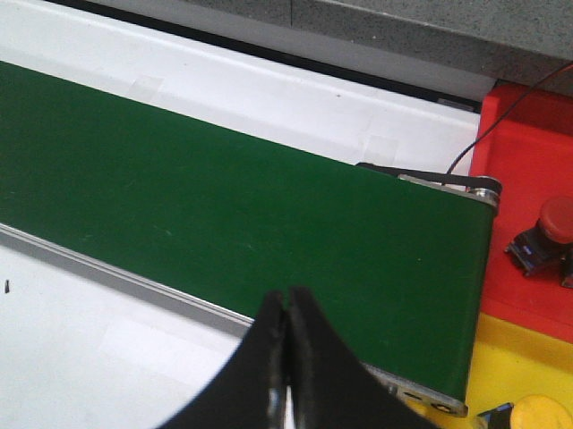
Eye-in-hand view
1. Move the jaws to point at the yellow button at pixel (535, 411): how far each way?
right: 0.145m, down: 0.135m
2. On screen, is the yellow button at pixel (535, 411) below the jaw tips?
yes
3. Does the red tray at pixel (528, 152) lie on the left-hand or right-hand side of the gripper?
right
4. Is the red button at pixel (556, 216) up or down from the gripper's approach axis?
down
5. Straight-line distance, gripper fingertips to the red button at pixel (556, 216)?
0.292m
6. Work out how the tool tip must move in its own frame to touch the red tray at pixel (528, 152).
right: 0.243m, down: 0.038m, forward: 0.345m
